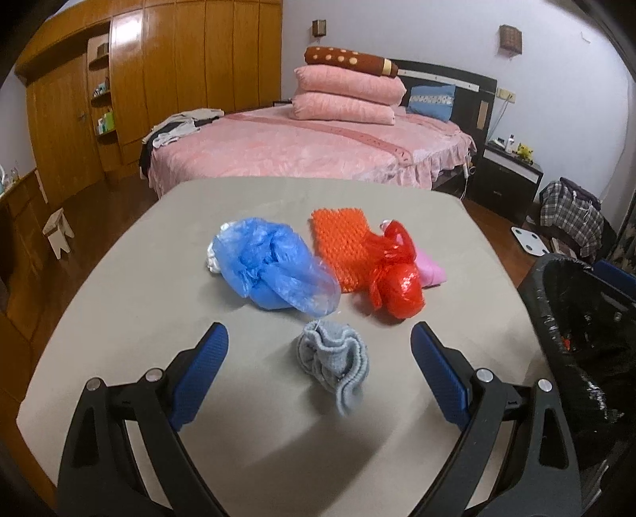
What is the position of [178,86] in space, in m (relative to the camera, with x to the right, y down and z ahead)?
(-1.641, -2.023, 1.926)

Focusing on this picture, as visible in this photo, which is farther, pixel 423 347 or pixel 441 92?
pixel 441 92

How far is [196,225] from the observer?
321 millimetres

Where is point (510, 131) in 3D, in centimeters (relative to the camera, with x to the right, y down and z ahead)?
(154.7, -104.7, 130.9)

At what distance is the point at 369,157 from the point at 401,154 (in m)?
0.201

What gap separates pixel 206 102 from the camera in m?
2.316

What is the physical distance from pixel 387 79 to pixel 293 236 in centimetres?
137.0

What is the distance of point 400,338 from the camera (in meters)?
0.195

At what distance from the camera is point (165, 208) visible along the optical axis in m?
0.362

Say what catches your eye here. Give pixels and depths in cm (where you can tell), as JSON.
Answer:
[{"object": "pink pouch", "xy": [431, 273], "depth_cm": 22.9}, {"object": "orange mesh sheet", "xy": [342, 243]}, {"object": "red knotted bag", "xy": [400, 286], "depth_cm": 18.9}, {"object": "plaid bag", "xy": [572, 215]}, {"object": "crumpled grey cloth", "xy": [336, 358], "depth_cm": 12.7}, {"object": "small stool", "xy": [58, 233]}]

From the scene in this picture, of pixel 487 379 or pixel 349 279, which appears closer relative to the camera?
pixel 487 379

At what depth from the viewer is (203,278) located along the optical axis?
24.3 centimetres

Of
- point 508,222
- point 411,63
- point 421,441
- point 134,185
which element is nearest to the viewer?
point 421,441

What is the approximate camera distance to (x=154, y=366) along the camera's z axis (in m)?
0.160

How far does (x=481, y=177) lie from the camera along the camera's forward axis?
1.442 metres

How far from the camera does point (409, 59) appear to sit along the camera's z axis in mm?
1571

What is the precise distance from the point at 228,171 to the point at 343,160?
0.338m

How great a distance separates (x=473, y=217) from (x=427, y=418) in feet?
5.331
